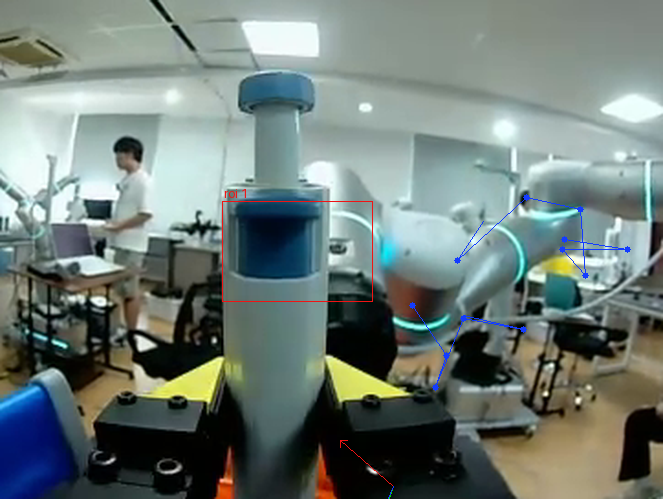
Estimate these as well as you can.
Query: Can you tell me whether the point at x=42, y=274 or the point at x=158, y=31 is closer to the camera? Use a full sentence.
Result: In the comparison between the point at x=42, y=274 and the point at x=158, y=31, the closer to the camera is the point at x=42, y=274.
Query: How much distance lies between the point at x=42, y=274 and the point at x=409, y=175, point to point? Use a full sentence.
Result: A straight line from the point at x=42, y=274 to the point at x=409, y=175 would be 15.3 feet long.
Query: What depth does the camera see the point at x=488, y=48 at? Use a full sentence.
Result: The point at x=488, y=48 lies at roughly 8.7 feet from the camera.
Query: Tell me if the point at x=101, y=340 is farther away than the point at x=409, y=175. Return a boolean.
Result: false
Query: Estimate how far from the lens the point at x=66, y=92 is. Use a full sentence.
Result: The point at x=66, y=92 sits 12.4 feet from the camera.
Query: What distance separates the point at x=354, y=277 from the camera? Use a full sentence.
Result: From the lens, the point at x=354, y=277 is about 1.0 feet away.
